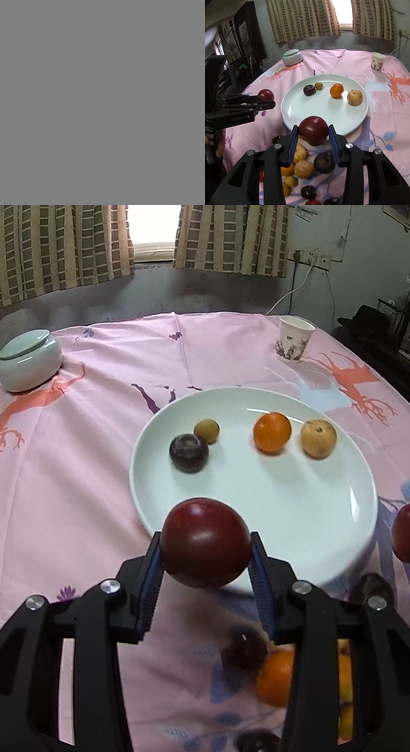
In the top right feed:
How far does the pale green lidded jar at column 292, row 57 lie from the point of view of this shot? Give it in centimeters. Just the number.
55.2

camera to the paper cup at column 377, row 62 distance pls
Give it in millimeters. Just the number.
313

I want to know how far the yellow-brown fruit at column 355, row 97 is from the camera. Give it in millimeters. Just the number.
240

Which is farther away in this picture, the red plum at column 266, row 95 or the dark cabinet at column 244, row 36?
dark cabinet

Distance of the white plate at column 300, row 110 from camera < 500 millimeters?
Yes

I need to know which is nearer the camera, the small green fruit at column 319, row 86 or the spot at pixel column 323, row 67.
small green fruit at column 319, row 86

